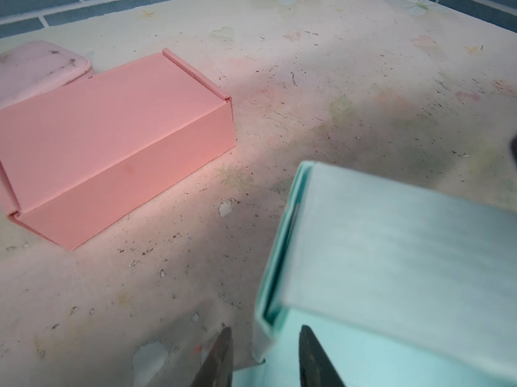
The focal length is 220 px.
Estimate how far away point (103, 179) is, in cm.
13.9
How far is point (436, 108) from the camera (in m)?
0.247
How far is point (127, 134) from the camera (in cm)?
15.2
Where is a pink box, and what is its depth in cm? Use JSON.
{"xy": [82, 151], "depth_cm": 14.3}
